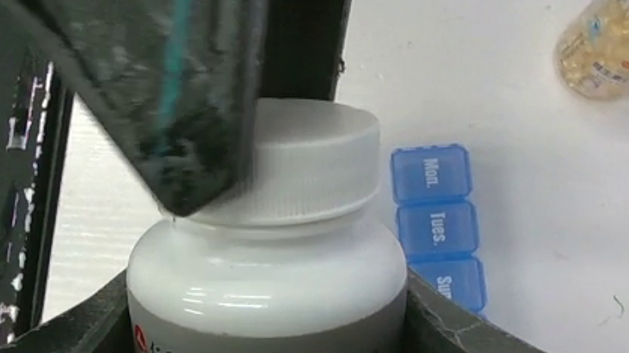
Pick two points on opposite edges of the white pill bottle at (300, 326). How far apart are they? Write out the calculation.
Actual span ≈ 4.4 cm
Edges: (133, 326), (401, 326)
Apparent span = 401 − 133 = 268 px
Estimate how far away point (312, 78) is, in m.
0.12
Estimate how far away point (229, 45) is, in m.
0.07
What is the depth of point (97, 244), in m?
0.33
